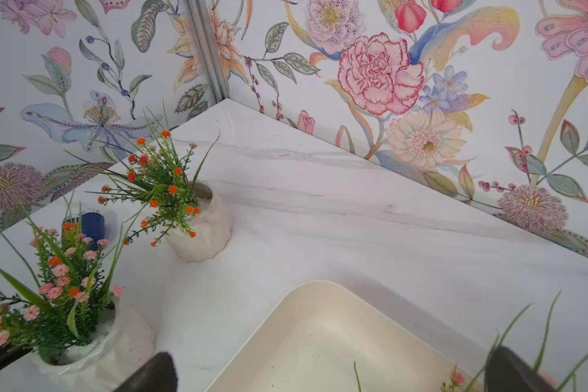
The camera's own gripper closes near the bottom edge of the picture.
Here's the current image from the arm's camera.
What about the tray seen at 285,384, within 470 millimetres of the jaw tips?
Yes
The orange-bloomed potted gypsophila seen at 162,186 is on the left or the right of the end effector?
Left
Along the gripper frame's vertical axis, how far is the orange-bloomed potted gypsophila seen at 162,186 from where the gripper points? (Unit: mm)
Down by 67 millimetres
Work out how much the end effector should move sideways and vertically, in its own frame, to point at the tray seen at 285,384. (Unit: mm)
Left by 48 millimetres, down by 247 millimetres
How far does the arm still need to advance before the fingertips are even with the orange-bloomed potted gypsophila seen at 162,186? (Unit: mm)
279 millimetres
